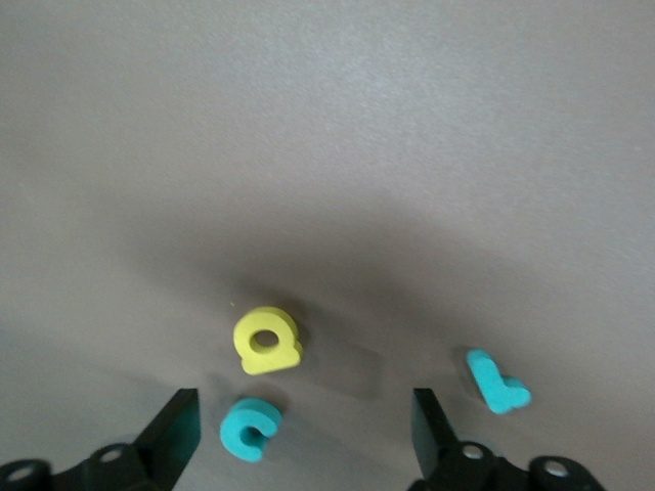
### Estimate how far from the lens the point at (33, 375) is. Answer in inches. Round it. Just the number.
7

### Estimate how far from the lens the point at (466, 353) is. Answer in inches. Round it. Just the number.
6

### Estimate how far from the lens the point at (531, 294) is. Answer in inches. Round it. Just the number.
6

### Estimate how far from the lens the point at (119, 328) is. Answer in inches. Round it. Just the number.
7

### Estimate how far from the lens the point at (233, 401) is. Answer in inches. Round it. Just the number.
7

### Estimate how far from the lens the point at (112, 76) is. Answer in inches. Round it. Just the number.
6

